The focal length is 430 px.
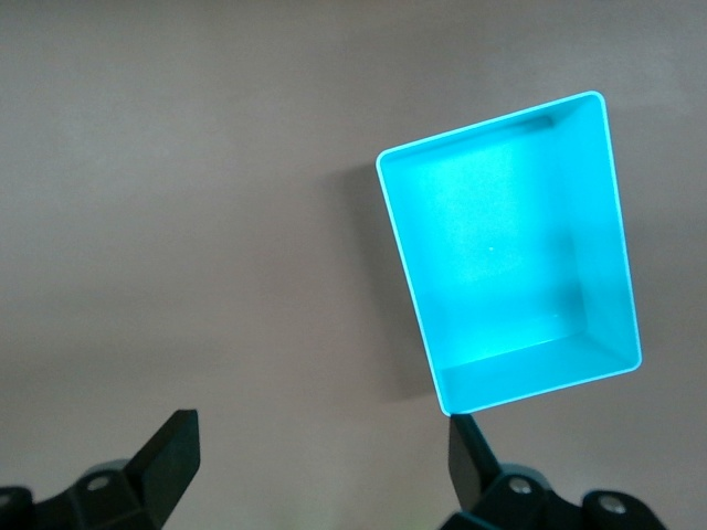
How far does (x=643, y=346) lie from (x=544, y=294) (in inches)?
6.61

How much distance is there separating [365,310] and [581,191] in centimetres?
30.9

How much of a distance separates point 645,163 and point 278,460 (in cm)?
65.0

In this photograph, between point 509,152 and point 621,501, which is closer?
point 621,501

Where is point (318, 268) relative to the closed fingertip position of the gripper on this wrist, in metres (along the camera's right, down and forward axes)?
(-0.039, -0.057, 0.408)

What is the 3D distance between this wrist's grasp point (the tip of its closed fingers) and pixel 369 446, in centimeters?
51.2

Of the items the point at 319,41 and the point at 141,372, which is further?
the point at 141,372

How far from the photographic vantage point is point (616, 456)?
63.3 cm

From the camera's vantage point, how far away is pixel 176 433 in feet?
0.43

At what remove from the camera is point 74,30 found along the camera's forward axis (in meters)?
0.51

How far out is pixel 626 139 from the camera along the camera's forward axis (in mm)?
535

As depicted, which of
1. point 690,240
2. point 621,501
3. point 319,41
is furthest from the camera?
point 690,240

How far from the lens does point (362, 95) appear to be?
1.720 ft

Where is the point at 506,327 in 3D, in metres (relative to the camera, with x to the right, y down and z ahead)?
(0.207, 0.084, 0.587)

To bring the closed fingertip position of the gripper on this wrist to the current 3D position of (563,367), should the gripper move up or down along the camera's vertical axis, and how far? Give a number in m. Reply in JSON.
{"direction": "down", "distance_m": 0.065}

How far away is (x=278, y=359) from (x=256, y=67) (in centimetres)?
38.2

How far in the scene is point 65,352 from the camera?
597mm

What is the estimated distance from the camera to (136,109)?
0.53 metres

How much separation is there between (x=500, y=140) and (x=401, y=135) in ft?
0.41

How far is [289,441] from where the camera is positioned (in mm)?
629

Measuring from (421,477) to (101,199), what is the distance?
599 millimetres

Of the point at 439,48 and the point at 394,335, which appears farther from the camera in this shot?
the point at 394,335

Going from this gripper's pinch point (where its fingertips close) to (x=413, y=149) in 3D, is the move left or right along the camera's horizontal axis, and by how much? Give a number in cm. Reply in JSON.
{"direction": "right", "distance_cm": 7.5}

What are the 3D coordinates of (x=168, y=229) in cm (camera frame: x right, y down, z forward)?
(-24.7, -5.0, 56.0)

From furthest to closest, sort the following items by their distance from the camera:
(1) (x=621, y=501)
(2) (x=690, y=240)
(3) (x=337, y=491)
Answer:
(3) (x=337, y=491)
(2) (x=690, y=240)
(1) (x=621, y=501)

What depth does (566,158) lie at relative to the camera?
52.5 cm

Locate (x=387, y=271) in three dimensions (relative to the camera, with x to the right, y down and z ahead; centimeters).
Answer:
(4.1, 0.6, 57.3)
